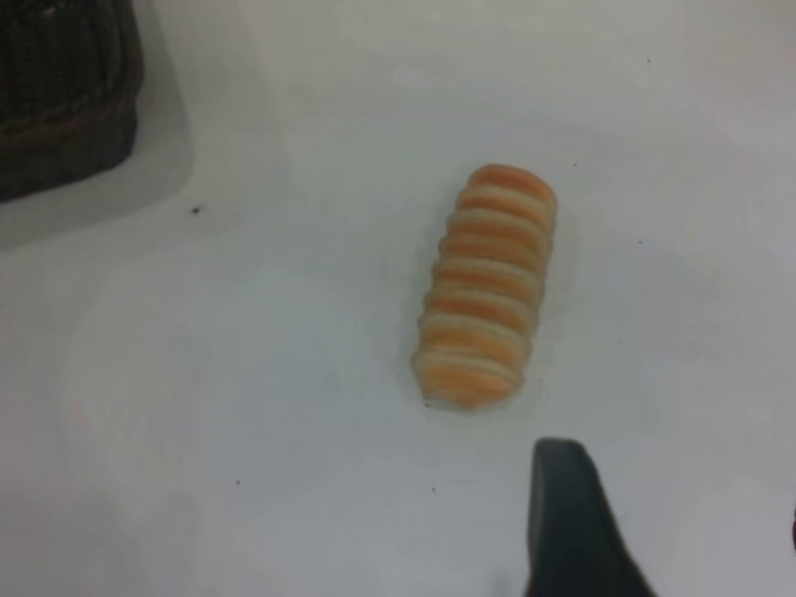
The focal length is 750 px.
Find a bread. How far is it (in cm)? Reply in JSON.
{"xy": [485, 295], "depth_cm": 40.3}
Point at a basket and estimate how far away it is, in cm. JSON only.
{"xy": [70, 52], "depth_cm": 44.2}
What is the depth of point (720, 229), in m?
0.462
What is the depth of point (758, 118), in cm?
49.1
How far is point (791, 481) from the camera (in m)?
0.405
